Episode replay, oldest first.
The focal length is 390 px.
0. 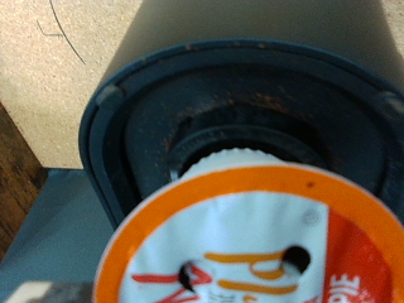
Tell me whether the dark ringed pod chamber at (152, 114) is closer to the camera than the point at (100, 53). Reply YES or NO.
YES
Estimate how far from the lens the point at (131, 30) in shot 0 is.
132 millimeters from the camera.
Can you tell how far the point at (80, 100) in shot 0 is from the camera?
The point at (80, 100) in shot 0 sits about 503 millimeters away.
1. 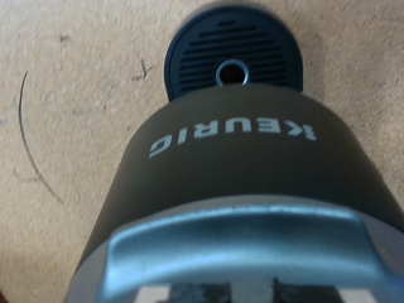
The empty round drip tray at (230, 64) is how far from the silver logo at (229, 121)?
That's roughly 211 millimeters.
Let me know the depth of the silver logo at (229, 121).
127 millimeters, roughly.
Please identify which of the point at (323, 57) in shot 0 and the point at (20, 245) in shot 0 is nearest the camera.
The point at (323, 57) in shot 0, by the look of it.
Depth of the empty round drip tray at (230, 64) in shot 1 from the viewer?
That's 327 millimeters.
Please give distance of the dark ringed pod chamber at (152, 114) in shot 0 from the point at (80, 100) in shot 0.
I get 403 millimeters.
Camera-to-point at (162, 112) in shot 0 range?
Its depth is about 130 millimeters.
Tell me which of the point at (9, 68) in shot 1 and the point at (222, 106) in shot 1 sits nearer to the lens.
Closer: the point at (222, 106) in shot 1
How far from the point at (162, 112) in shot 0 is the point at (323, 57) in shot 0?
56 millimeters
